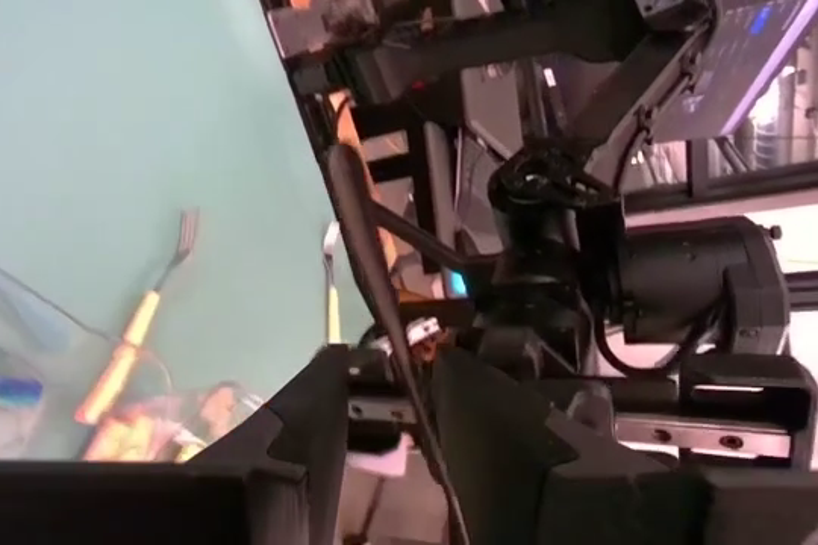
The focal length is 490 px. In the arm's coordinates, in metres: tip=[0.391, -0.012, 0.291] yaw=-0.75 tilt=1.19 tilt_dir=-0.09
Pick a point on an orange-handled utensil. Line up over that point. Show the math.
Orange-handled utensil: pixel (102, 398)
Where the gripper would land: left of the picture
Offset right in the picture ≈ 0.148 m
Offset up in the picture ≈ -0.002 m
Picture right, in the arm's axes = (cos(yaw), sin(yaw)) = (cos(-0.75), sin(-0.75)) = (0.732, -0.682)
Picture up, in the arm's axes = (-sin(yaw), cos(yaw)) = (0.682, 0.732)
Move = offset right × picture right + offset up × picture up = 0.148 × (0.732, -0.682) + (-0.002) × (0.682, 0.732) = (0.107, -0.102) m
New position = tip + move = (0.391, -0.012) + (0.107, -0.102) = (0.498, -0.114) m
Length of the move = √(0.107² + (-0.102)²) = 0.148 m
Already lined up (within 0.02 m)? 0.148 ≥ 0.02, so no
